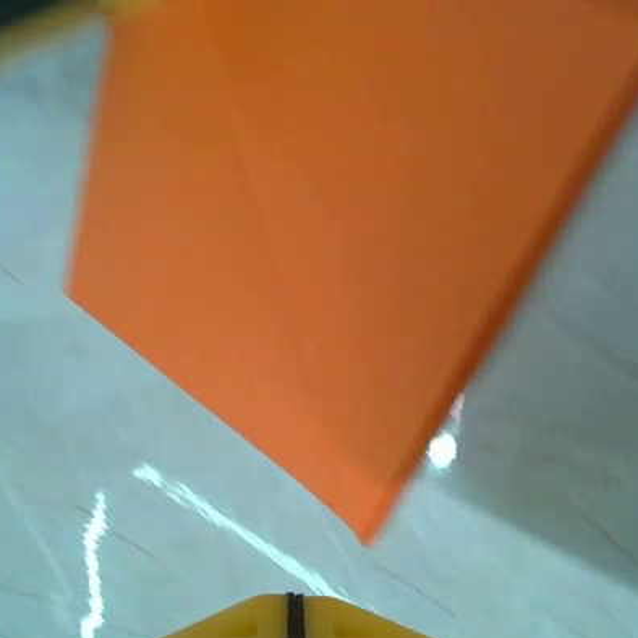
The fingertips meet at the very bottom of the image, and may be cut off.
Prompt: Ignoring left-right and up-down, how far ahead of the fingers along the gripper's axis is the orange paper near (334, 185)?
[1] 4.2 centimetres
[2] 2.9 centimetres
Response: 1

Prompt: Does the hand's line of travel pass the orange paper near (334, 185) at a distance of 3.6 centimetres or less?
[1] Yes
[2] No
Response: 2

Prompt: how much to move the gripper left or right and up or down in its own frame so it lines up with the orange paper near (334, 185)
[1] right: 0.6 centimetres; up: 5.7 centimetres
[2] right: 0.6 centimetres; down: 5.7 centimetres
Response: 1

